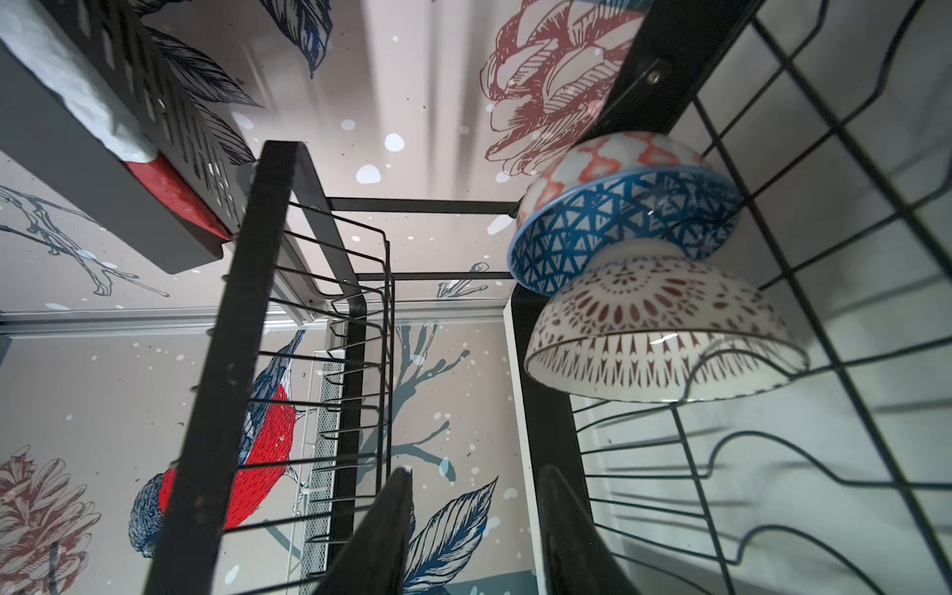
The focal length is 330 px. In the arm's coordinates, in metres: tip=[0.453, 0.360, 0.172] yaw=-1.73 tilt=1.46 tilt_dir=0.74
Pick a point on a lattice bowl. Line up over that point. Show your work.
Lattice bowl: pixel (585, 236)
Where the gripper would land: (869, 468)
Offset right in the image ~ -0.112 m
Offset up in the image ~ 0.116 m
Image right, in the arm's axes = (cos(yaw), sin(yaw)) = (cos(-1.73), sin(-1.73)) = (-0.159, -0.987)
Image up, in the arm's axes = (-sin(yaw), cos(yaw)) = (0.987, -0.159)
Move = offset right * image right + offset up * image up = -0.112 * (-0.159, -0.987) + 0.116 * (0.987, -0.159) = (0.132, 0.092) m
New position = tip + move = (0.453, 0.360) + (0.132, 0.092) = (0.585, 0.452) m
Length of the move = sqrt(0.132**2 + 0.092**2) = 0.161 m
Lined up before the move (within 0.02 m)? 0.161 >= 0.02, so no
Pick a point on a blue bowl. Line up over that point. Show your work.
Blue bowl: pixel (619, 227)
Where the gripper would land: (869, 468)
Offset right in the image ~ -0.100 m
Offset up in the image ~ 0.120 m
Image right, in the arm's axes = (cos(yaw), sin(yaw)) = (cos(-1.73), sin(-1.73)) = (-0.159, -0.987)
Image up, in the arm's axes = (-sin(yaw), cos(yaw)) = (0.987, -0.159)
Move = offset right * image right + offset up * image up = -0.100 * (-0.159, -0.987) + 0.120 * (0.987, -0.159) = (0.134, 0.080) m
New position = tip + move = (0.453, 0.360) + (0.134, 0.080) = (0.587, 0.440) m
Length of the move = sqrt(0.134**2 + 0.080**2) = 0.156 m
Lined up before the move (within 0.02 m)? 0.156 >= 0.02, so no
